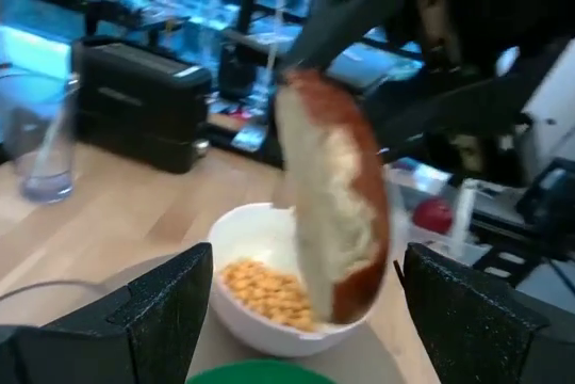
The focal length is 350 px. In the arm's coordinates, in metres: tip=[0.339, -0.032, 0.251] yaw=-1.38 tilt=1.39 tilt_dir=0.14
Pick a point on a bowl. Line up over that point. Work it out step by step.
Bowl: at (252, 230)
Spot straight below the gripper: (303, 255)
Gap right in the picture ≈ 0.019 m (measured parallel to the ground, though from here the point appears left of the landing spot)
Gap up in the picture ≈ 0.254 m
Picture right, in the arm's axes = (cos(yaw), sin(yaw)) = (cos(-1.38), sin(-1.38)) = (0.190, -0.982)
Picture up, in the arm's axes = (-sin(yaw), cos(yaw)) = (0.982, 0.190)
Move = gap right × picture right + gap up × picture up = 0.019 × (0.190, -0.982) + 0.254 × (0.982, 0.190) = (0.253, 0.030) m
Goal = tip + move = (0.339, -0.032) + (0.253, 0.030) = (0.592, -0.002) m
Distance to move = √(0.253² + 0.030²) = 0.255 m
Lined up already (within 0.02 m)? 0.255 ≥ 0.02, so no
